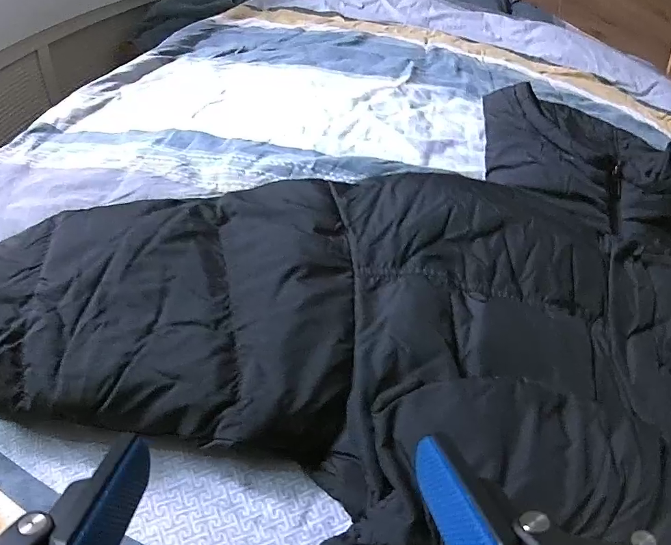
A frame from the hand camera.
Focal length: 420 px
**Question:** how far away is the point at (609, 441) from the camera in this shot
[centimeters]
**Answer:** 18.7

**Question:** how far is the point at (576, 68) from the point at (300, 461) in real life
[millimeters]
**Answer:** 1383

